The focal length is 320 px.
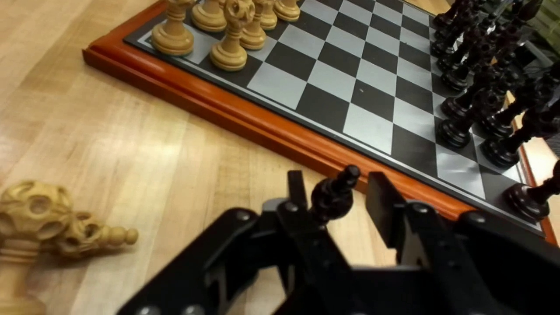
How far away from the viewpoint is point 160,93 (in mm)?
226

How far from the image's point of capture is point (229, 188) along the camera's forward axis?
0.672ft

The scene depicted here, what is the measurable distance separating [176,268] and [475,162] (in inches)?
10.26

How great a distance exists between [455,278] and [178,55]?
0.220 meters

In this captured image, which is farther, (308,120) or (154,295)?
(308,120)

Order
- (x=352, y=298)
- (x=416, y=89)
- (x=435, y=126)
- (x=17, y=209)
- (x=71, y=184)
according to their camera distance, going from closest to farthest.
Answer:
(x=352, y=298) < (x=17, y=209) < (x=71, y=184) < (x=435, y=126) < (x=416, y=89)

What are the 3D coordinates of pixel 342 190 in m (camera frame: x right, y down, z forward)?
(0.028, 0.015, 0.146)

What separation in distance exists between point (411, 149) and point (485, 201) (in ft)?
0.209

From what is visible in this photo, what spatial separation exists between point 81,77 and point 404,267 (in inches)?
9.11

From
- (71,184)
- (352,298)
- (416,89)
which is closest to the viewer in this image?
(352,298)

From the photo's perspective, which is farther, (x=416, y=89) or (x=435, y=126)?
(x=416, y=89)

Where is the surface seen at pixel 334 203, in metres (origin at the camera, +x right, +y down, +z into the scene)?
(0.025, 0.021, 0.149)

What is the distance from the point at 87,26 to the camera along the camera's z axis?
25.2 cm

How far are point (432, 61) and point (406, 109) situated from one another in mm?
121

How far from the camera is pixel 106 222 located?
17.0cm

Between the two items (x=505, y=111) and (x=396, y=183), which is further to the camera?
(x=505, y=111)

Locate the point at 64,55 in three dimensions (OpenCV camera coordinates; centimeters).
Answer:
(-15.3, -7.3, 22.8)

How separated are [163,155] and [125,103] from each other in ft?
0.163

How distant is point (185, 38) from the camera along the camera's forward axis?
232 mm

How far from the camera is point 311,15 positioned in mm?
342

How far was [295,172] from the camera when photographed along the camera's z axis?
0.160 m

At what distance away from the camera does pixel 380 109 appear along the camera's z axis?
0.273 meters

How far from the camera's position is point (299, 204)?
0.129 metres
